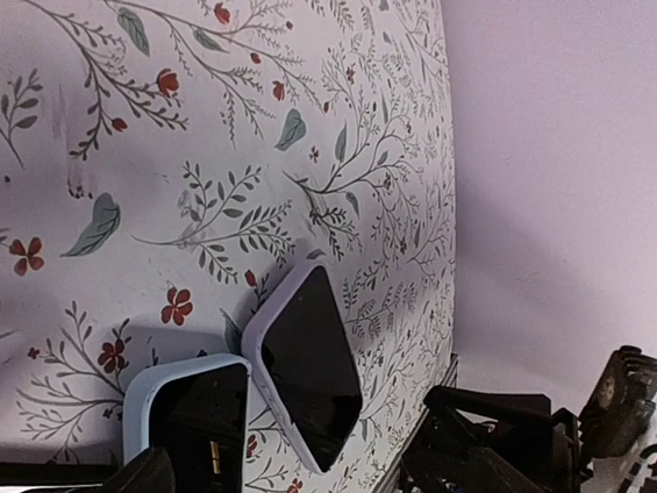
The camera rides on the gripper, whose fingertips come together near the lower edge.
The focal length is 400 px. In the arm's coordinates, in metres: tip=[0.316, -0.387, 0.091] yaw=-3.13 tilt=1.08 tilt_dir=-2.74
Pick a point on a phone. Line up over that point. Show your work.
Phone: at (298, 351)
Going straight down, the gripper lands at: (162, 413)
Gap right in the image: about 0.102 m
Gap up in the image: about -0.005 m (as if seen from straight overhead; perspective puts the point's pixel above the landing spot)
Image right, in the arm's axes = (cos(yaw), sin(yaw)) = (cos(-3.13), sin(-3.13)) = (-1.000, -0.012)
Image up, in the arm's axes = (-sin(yaw), cos(yaw)) = (0.012, -1.000)
Move = gap right * image right + gap up * image up = 0.102 * (-1.000, -0.012) + (-0.005) * (0.012, -1.000) = (-0.102, 0.004) m
New position = tip + move = (0.316, -0.387) + (-0.102, 0.004) = (0.214, -0.383) m
Length of the move = sqrt((-0.102)^2 + 0.004^2) = 0.102 m
Already lined up (within 0.02 m)? 0.102 >= 0.02, so no
